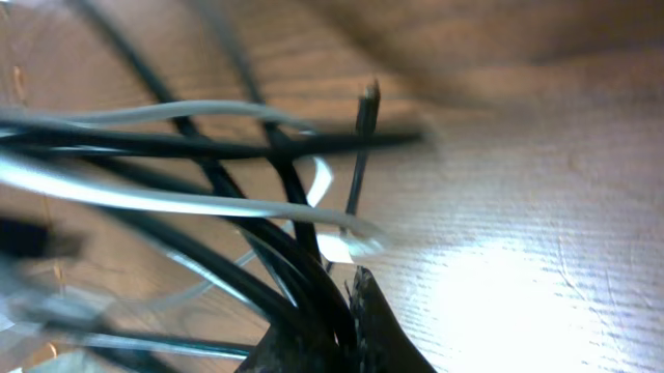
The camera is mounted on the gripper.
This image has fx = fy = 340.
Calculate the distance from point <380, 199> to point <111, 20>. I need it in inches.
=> 16.3 inches
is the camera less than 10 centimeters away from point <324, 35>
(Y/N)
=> N
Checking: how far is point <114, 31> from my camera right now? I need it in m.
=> 0.407 meters
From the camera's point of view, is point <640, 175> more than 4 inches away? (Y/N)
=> Y
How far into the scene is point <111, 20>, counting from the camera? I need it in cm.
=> 40.8 centimeters
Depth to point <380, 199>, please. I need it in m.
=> 0.213 meters
